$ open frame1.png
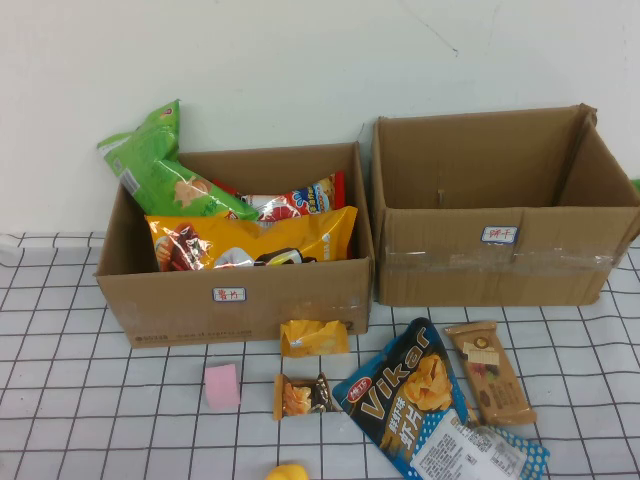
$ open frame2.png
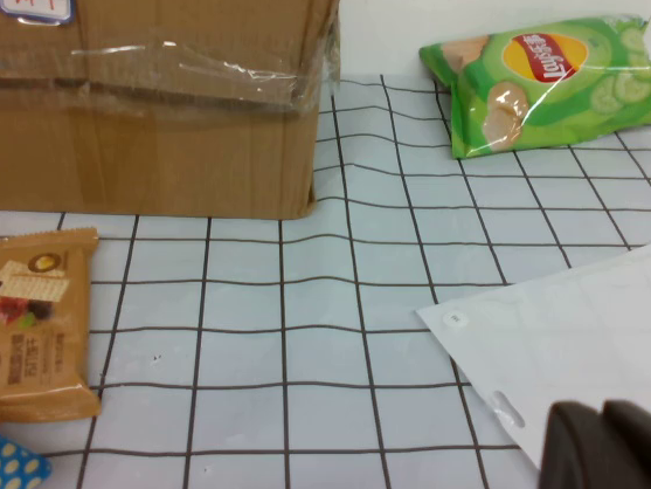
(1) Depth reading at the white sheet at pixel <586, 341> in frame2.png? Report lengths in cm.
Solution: 43.1 cm.
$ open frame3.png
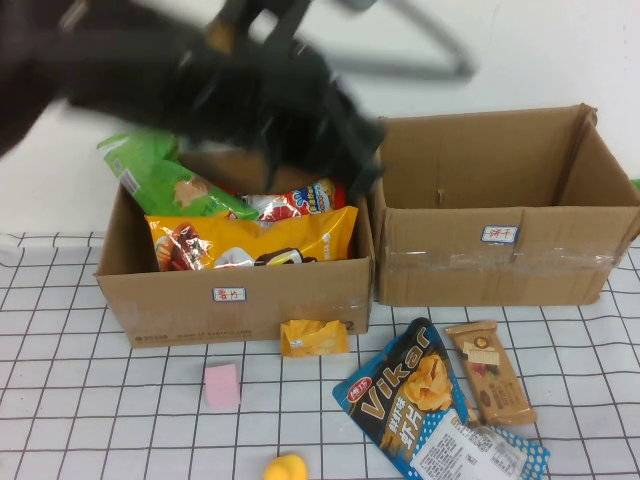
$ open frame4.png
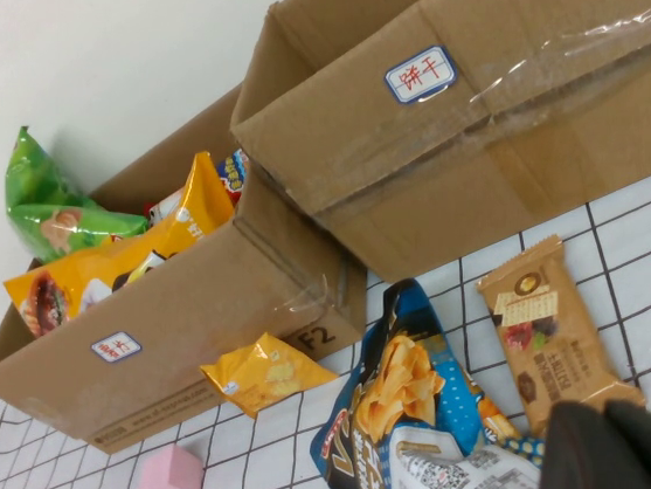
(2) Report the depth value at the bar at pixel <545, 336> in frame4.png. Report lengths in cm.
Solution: 41.3 cm.
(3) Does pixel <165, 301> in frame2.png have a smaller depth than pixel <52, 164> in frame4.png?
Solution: Yes.
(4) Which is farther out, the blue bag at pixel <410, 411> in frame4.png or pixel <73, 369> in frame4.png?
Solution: Pixel <73, 369> in frame4.png.
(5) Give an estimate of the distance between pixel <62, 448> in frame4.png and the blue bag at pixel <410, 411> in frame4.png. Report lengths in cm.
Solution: 47.0 cm.
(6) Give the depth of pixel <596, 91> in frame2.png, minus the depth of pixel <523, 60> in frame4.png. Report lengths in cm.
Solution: 17.9 cm.
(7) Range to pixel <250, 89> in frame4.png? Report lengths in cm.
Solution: 51.6 cm.
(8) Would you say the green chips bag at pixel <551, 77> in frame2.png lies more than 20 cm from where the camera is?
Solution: Yes.
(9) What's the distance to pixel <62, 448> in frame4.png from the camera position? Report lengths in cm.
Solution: 70.9 cm.
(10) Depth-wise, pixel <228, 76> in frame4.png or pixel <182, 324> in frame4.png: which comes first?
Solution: Pixel <182, 324> in frame4.png.
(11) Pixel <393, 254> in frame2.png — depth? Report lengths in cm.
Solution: 47.0 cm.
